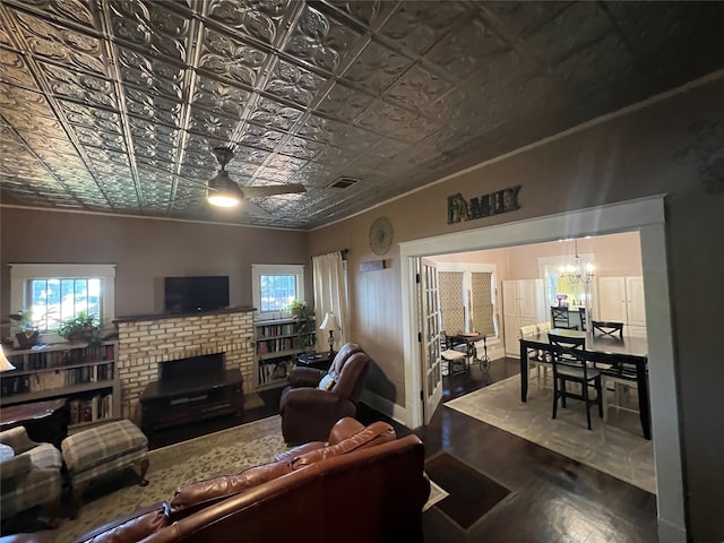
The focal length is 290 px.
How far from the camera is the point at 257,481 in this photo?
1383 millimetres

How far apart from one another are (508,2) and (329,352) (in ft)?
14.3

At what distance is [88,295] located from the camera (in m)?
4.00

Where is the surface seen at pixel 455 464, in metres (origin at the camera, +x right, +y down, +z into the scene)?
(0.89, 1.83, 2.78)

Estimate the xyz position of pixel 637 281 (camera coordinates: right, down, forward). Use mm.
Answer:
(4877, 170, 5172)

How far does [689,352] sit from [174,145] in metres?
3.69

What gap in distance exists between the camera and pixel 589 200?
205 cm

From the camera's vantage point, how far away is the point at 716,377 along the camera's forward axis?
1.64 meters

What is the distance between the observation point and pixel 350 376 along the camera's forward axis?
3.17m

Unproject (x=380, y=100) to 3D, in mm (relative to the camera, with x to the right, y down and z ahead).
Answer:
(111, -1022, 1741)

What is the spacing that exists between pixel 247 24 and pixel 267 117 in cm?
71

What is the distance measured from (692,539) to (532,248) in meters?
5.50

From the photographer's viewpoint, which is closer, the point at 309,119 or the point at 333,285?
the point at 309,119

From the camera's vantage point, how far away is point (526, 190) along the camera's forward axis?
2396 millimetres

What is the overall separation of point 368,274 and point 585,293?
14.6 ft

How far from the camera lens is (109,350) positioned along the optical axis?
3783mm

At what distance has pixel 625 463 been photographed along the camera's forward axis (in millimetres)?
2691

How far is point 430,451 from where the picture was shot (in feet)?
9.87

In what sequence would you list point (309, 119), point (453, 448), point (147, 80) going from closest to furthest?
point (147, 80)
point (309, 119)
point (453, 448)

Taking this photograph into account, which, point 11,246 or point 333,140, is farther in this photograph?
point 11,246

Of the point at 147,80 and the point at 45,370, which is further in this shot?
the point at 45,370

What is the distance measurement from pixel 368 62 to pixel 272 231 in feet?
14.1

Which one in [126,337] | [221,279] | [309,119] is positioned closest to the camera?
[309,119]
